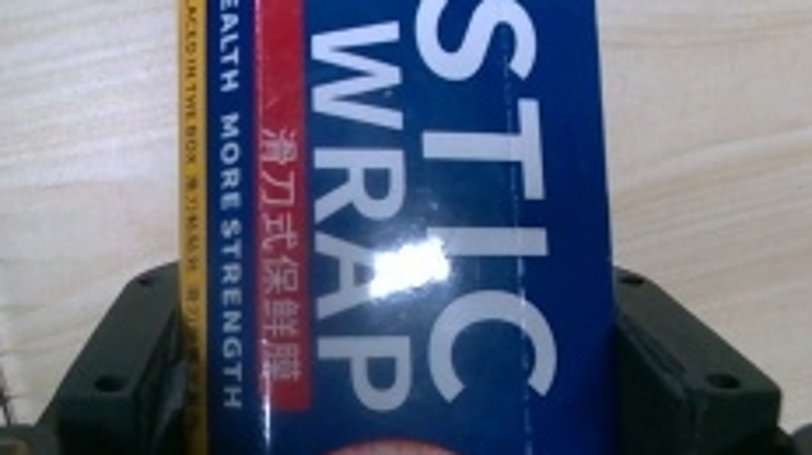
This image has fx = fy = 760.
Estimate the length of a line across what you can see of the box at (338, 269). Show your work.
Physical span ≈ 4.8 cm
Edges: (183, 269), (610, 269)
Span in the image = 610 − 183 = 427 px
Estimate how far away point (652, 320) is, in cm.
8.4
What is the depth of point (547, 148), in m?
0.087
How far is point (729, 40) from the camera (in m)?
0.212
